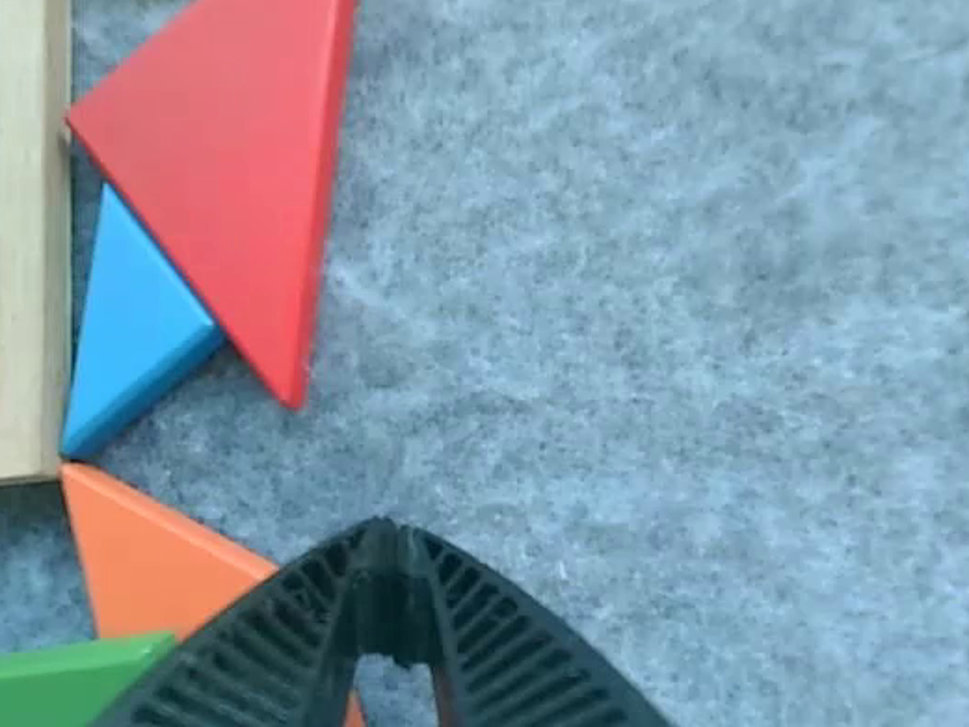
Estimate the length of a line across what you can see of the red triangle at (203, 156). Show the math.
Physical size ≈ 4.5 cm
Edge pixels: (81, 141), (332, 173)
Size in pixels = sqrt((332 - 81)^2 + (173 - 141)^2) = 253 px
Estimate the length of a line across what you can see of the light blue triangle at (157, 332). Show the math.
Physical size ≈ 2.4 cm
Edge pixels: (83, 321), (222, 343)
Size in pixels = sqrt((222 - 83)^2 + (343 - 321)^2) = 141 px
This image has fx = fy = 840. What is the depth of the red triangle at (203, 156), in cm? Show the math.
Depth = focal length * physical size / size in pixels = 840 * 4.5 / 253 = 14.9 cm
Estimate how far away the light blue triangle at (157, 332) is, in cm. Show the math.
Depth = focal length * physical size / size in pixels = 840 * 2.4 / 141 = 14.3 cm
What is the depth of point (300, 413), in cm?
14.3
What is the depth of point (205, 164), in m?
0.141
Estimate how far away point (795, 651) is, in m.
0.127
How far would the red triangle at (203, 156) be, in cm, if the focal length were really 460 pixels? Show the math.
Depth = focal length * physical size / size in pixels = 460 * 4.5 / 253 = 8.2 cm
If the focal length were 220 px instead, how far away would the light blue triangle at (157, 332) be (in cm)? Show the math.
Depth = focal length * physical size / size in pixels = 220 * 2.4 / 141 = 3.7 cm
